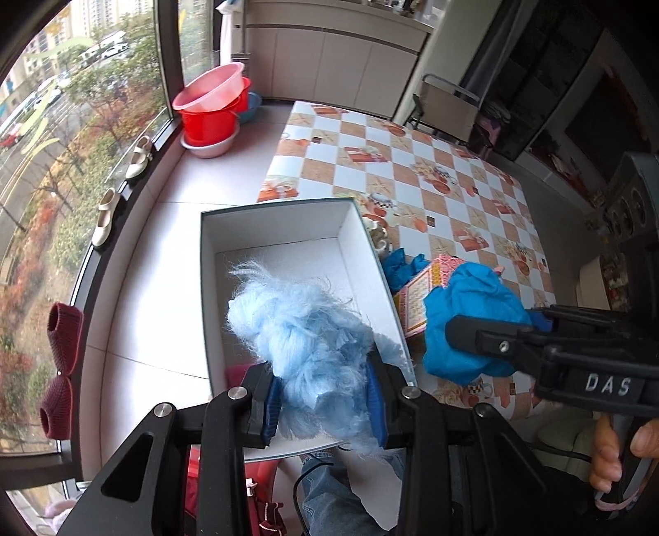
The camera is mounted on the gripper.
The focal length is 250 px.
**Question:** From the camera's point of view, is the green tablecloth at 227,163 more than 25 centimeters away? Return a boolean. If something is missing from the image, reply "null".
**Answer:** null

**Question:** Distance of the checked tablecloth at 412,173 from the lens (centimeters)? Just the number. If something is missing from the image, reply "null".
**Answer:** 52.5

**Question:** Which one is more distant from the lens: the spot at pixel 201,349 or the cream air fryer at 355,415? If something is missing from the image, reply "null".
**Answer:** null

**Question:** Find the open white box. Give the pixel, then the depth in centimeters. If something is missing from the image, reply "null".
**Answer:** 284,264, 37.3 centimeters

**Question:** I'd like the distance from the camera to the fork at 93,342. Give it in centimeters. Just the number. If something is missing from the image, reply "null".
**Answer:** null

